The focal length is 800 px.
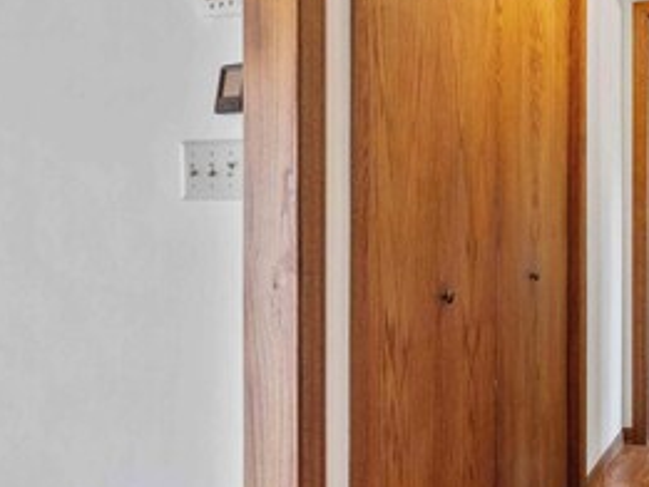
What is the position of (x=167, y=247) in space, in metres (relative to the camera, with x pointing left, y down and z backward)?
(0.28, 0.01, -1.53)

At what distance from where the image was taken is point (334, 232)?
1.43 meters

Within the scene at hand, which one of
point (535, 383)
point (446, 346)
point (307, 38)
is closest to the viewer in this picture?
point (307, 38)

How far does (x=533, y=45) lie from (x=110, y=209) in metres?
1.55

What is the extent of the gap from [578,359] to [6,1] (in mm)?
2161

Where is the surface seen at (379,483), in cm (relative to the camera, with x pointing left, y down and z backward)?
(-12, 49, -160)

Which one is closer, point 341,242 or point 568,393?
point 341,242

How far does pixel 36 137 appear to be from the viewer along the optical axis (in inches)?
70.5

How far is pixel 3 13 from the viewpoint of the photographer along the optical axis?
6.13 ft

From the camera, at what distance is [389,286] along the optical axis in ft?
5.47

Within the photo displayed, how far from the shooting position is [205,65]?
1.49 meters

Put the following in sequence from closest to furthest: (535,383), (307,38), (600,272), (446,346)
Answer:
(307,38) → (446,346) → (535,383) → (600,272)

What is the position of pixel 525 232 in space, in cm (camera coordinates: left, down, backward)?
(-65, -3, -248)

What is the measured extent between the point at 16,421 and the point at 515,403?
138cm

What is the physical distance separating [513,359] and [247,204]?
1296 millimetres

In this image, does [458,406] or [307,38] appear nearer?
[307,38]

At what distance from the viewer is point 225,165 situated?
4.75ft

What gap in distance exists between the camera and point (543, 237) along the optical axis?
2650mm

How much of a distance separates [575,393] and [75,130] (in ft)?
6.68

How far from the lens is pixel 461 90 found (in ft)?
6.65

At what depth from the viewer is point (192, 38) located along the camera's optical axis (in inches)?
59.4

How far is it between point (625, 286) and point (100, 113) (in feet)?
9.04
